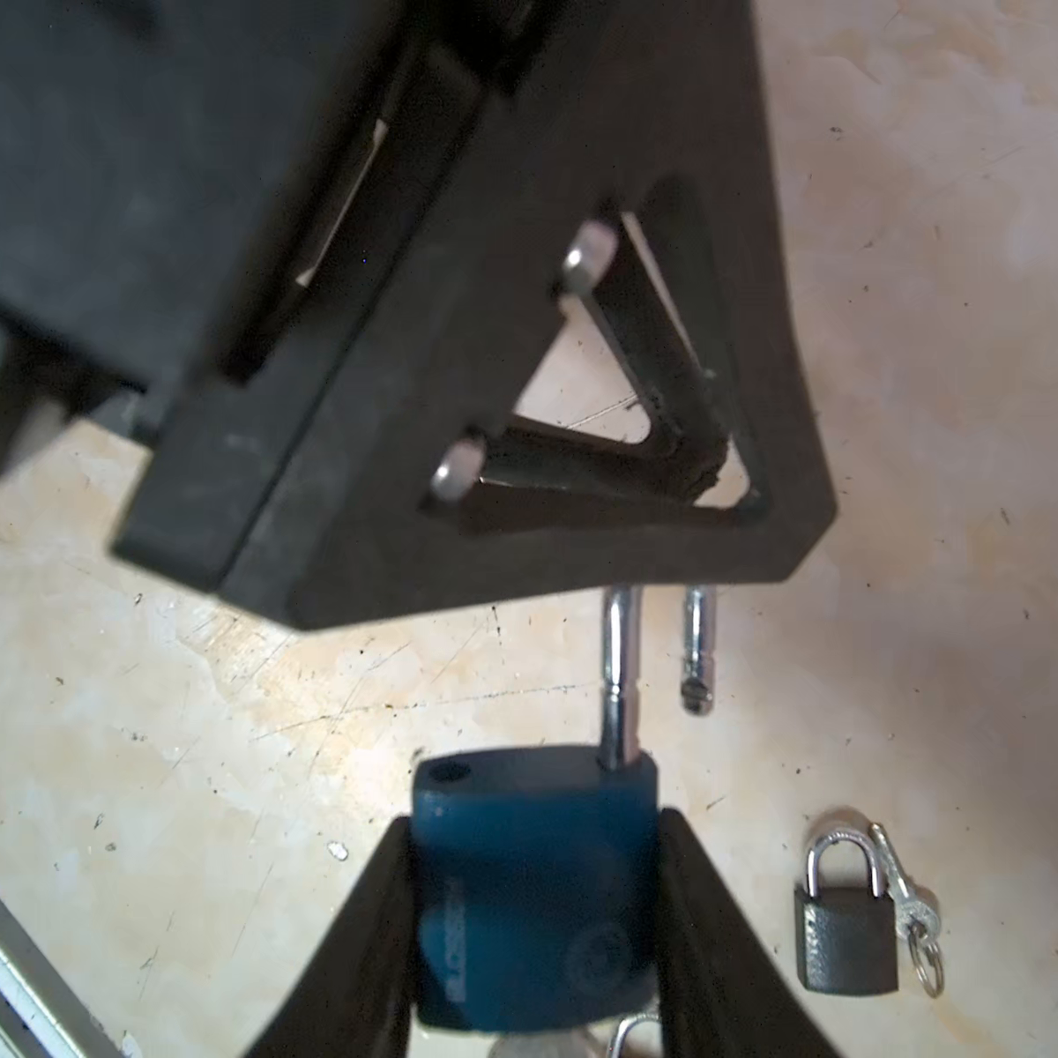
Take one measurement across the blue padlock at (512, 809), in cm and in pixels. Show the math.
Real span ≈ 3.5 cm
Edges: (413, 809), (657, 809)
Span in the image = 657 − 413 = 244 px
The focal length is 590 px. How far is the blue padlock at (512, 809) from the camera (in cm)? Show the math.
Depth = focal length × real span ÷ span in the image = 590 × 3.5 ÷ 244 = 8.5 cm
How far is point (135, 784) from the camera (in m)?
0.224
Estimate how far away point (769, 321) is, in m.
0.067
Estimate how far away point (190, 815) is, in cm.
22.3
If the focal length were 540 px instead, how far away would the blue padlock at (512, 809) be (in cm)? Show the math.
Depth = focal length × real span ÷ span in the image = 540 × 3.5 ÷ 244 = 7.7 cm
